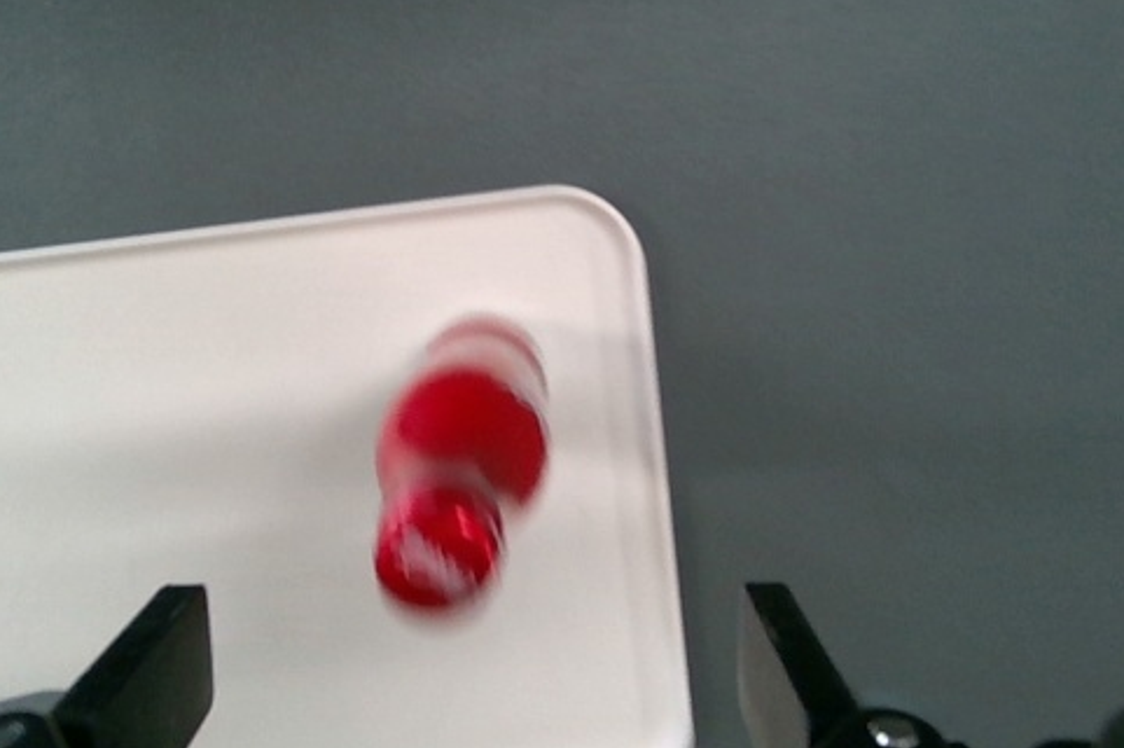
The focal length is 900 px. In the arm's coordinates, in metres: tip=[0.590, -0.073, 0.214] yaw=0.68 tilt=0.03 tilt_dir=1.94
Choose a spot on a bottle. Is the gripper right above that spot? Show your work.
Bottle: pixel (459, 485)
Where the gripper would land: (476, 522)
Offset right in the image ≈ -0.004 m
Offset up in the image ≈ 0.005 m
Image right, in the arm's axes = (cos(yaw), sin(yaw)) = (cos(0.68), sin(0.68)) = (0.778, 0.629)
Image up, in the arm's axes = (-sin(yaw), cos(yaw)) = (-0.629, 0.778)
Move = offset right × image right + offset up × image up = -0.004 × (0.778, 0.629) + 0.005 × (-0.629, 0.778) = (-0.006, 0.001) m
New position = tip + move = (0.590, -0.073) + (-0.006, 0.001) = (0.584, -0.072) m
Length of the move = √((-0.006)² + 0.001²) = 0.006 m
Lined up (within 0.02 m)? 0.006 < 0.02, so yes
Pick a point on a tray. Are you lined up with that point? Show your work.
Tray: pixel (45, 431)
Where the gripper would land: (476, 522)
Offset right in the image ≈ -0.189 m
Offset up in the image ≈ -0.024 m, after correcting for the viewing angle (in raw pixels, the point is above the landing spot)
Image right, in the arm's axes = (cos(yaw), sin(yaw)) = (cos(0.68), sin(0.68)) = (0.778, 0.629)
Image up, in the arm's axes = (-sin(yaw), cos(yaw)) = (-0.629, 0.778)
Move = offset right × image right + offset up × image up = -0.189 × (0.778, 0.629) + (-0.024) × (-0.629, 0.778) = (-0.132, -0.138) m
New position = tip + move = (0.590, -0.073) + (-0.132, -0.138) = (0.458, -0.211) m
Length of the move = √((-0.132)² + (-0.138)²) = 0.191 m
Lined up (within 0.02 m)? 0.191 ≥ 0.02, so no
